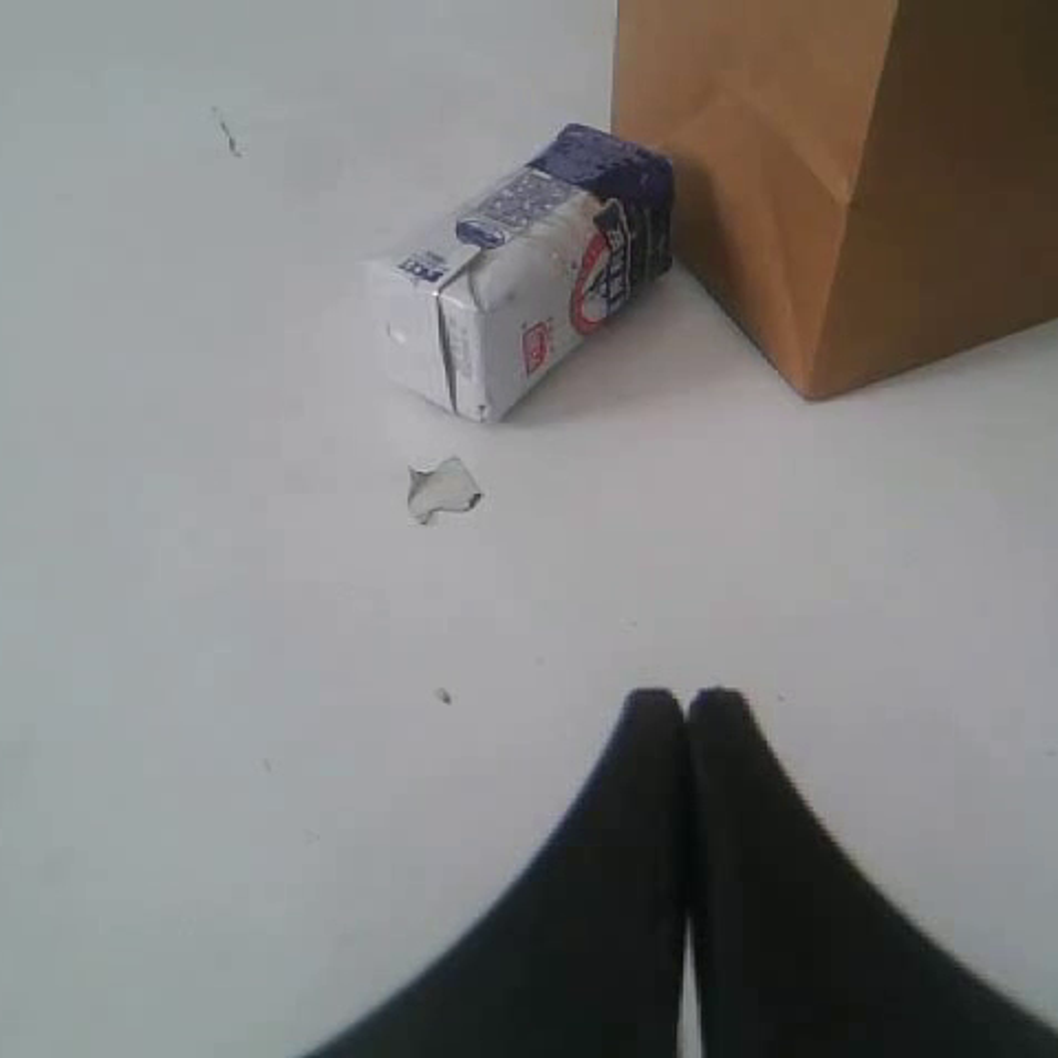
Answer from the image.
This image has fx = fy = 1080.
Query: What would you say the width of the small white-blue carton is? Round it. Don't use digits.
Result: five centimetres
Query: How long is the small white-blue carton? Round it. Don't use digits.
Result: eleven centimetres
